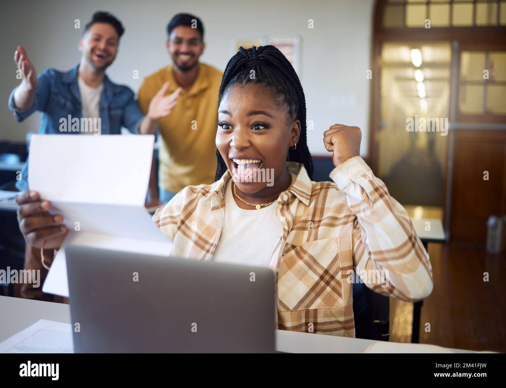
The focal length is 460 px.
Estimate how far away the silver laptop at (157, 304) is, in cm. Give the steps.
Edge pixels: (69, 298), (275, 298)
True size ≈ 28.6 cm
Size in the image = 275 - 69 = 206 px
Depth = focal length × true size / size in the image = 460 × 28.6 / 206 = 63.9 cm
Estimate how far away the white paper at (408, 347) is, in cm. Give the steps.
Edge pixels: (363, 351), (453, 351)
True size ≈ 16.3 cm
Size in the image = 453 - 363 = 90 px
Depth = focal length × true size / size in the image = 460 × 16.3 / 90 = 83.3 cm
